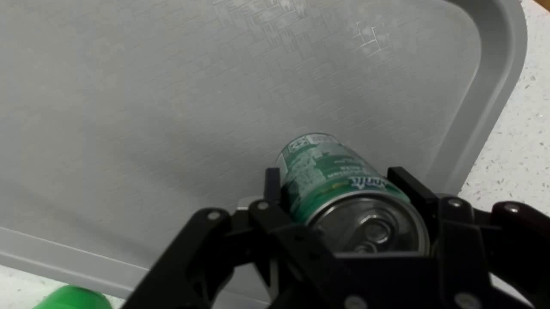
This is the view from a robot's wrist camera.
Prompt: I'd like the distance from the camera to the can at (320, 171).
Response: 14.6 cm

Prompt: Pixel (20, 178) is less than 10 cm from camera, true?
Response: no

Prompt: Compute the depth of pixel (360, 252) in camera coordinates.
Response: 13.0 cm

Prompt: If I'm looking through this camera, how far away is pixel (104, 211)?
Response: 24.2 cm

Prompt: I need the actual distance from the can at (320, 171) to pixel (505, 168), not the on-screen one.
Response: 17.7 cm

